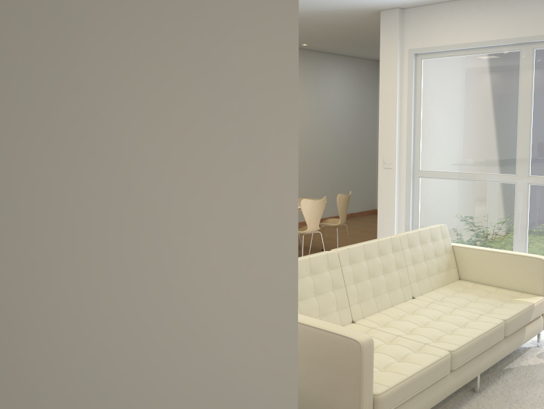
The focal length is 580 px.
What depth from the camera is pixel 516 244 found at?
620 centimetres

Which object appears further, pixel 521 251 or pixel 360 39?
pixel 360 39

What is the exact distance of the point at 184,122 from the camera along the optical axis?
0.68 feet

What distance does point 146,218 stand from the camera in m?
0.20

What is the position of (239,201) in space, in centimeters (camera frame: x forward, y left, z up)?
(23, 1, 0)

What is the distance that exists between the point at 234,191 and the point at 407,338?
3651 mm

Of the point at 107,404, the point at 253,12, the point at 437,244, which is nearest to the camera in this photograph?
the point at 107,404

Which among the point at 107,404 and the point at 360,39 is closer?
the point at 107,404

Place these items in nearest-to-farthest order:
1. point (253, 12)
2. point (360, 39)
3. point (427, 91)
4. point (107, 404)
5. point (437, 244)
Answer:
point (107, 404) → point (253, 12) → point (437, 244) → point (427, 91) → point (360, 39)

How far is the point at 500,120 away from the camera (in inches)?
244

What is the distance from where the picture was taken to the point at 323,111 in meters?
10.8

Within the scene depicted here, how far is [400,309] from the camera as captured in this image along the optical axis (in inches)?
167

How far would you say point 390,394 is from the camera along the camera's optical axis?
2.97m

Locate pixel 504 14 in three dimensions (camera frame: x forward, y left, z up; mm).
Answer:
(5997, -2442, 1999)

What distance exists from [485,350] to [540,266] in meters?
1.18

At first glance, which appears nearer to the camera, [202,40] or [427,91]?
[202,40]

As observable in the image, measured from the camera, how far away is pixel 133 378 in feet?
0.66

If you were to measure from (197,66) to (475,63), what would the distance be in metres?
6.70

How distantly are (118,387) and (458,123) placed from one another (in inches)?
267

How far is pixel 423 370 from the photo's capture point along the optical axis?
127 inches

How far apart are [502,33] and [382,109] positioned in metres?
1.62

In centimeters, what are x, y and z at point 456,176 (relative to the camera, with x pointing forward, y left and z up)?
(661, -212, 32)

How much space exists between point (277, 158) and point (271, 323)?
7 cm
